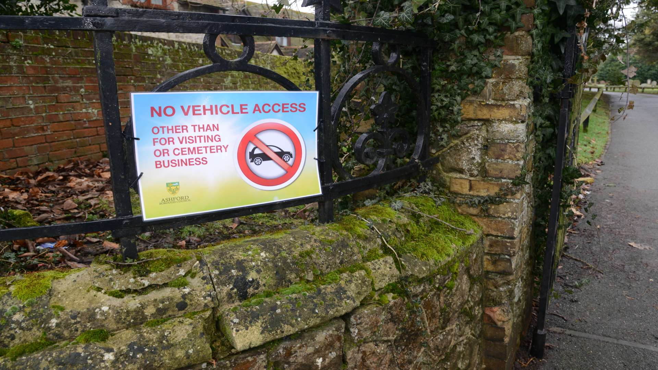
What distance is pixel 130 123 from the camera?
1.41m

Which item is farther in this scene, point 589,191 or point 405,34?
point 589,191

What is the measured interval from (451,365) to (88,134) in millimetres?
4674

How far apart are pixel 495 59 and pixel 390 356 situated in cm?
161

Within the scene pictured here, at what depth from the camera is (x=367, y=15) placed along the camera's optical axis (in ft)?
8.50

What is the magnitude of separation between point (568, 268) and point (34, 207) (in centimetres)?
472

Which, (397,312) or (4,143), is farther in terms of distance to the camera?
(4,143)

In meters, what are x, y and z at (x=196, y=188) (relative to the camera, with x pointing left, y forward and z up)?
(0.45, 1.56, -0.01)

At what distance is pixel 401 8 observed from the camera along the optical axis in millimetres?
2408

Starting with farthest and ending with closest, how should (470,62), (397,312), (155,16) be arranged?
1. (470,62)
2. (397,312)
3. (155,16)

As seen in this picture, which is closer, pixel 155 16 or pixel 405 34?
pixel 155 16

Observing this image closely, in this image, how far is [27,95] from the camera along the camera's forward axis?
4578mm

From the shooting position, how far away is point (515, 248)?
2.68 meters

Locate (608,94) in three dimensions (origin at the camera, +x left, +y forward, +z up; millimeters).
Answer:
(-17336, 28359, 5623)

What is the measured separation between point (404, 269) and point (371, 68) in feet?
2.93

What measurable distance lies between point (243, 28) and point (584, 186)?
6943mm

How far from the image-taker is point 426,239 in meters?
2.25

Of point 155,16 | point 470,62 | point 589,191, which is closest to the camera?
point 155,16

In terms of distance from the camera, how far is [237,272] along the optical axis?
5.12 feet

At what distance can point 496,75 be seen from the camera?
2.48 meters

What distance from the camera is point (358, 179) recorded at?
2096 millimetres

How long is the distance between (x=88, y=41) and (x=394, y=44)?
444 centimetres

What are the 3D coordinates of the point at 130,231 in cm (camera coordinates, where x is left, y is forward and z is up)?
(64, 147, -15)
